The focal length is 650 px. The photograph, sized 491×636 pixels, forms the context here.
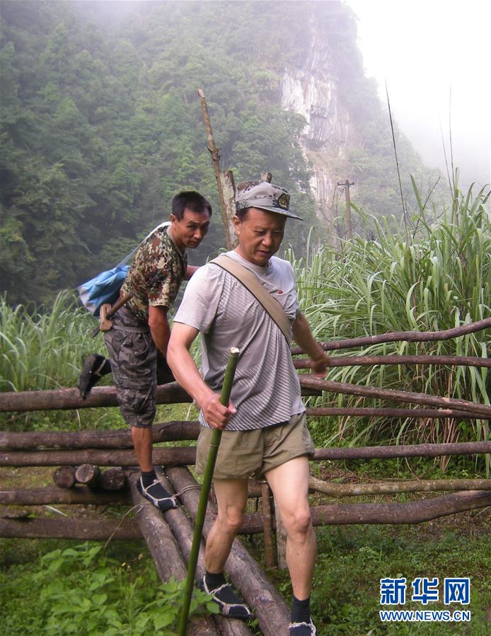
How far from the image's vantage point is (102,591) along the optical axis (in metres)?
3.00

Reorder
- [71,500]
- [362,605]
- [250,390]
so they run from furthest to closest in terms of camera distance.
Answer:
[71,500] → [362,605] → [250,390]

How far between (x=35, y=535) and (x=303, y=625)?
2302 mm

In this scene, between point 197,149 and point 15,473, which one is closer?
point 15,473

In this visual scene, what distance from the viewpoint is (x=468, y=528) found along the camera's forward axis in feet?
13.0

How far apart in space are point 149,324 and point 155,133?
3304 cm

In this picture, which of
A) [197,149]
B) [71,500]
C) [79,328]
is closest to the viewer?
[71,500]

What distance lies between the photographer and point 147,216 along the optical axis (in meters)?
29.6

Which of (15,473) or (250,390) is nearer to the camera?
(250,390)

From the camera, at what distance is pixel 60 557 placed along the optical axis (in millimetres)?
3150

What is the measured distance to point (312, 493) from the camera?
4.47 meters

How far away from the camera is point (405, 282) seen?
5102mm

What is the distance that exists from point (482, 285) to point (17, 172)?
22.0 m

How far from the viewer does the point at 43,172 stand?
969 inches

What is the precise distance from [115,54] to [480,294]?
42.5 meters

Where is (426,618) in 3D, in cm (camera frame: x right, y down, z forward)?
(81, 134, 290)

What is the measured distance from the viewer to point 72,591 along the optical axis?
2.75 meters

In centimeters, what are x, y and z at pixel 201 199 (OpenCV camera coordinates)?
(-22, -58, 316)

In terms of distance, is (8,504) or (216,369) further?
(8,504)

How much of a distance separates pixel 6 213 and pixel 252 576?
22.3 metres

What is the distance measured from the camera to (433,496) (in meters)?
4.45

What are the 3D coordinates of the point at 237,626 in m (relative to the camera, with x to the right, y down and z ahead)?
(-0.03, 1.16, 2.45)

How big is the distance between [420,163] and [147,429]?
38.3 m
